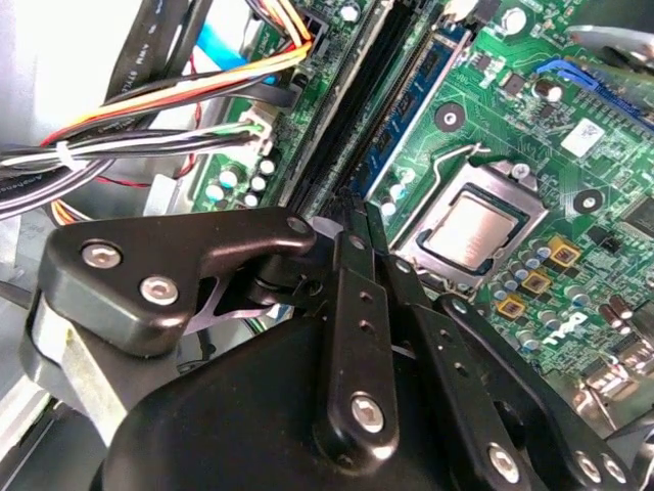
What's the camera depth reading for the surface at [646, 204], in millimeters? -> The camera is 174 mm from the surface at [646, 204].
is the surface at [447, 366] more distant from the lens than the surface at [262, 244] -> no
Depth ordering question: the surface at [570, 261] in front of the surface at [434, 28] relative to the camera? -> no
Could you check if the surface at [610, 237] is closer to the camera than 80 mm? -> no
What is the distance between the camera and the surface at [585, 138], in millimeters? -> It's about 163 mm away.
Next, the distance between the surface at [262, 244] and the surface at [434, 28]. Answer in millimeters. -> That's roughly 100 mm.
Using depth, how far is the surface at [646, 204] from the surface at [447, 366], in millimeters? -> ~151 mm
